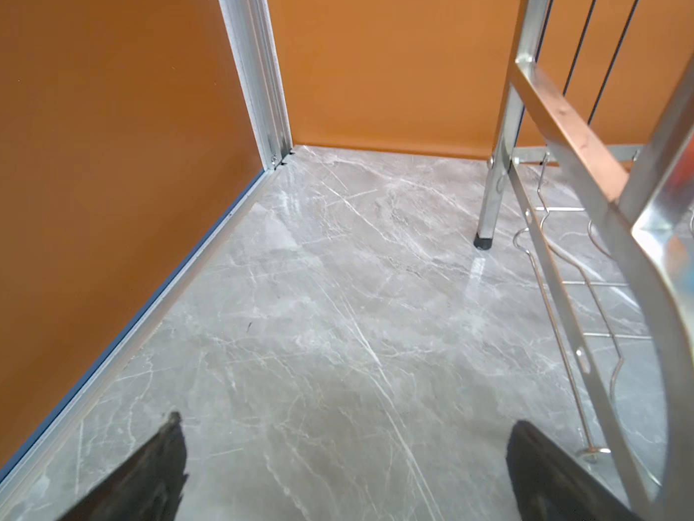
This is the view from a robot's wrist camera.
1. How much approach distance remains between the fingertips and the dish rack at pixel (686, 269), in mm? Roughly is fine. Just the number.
15
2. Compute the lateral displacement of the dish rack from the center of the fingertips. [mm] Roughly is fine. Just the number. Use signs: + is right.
+91
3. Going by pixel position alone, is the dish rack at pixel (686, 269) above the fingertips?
yes
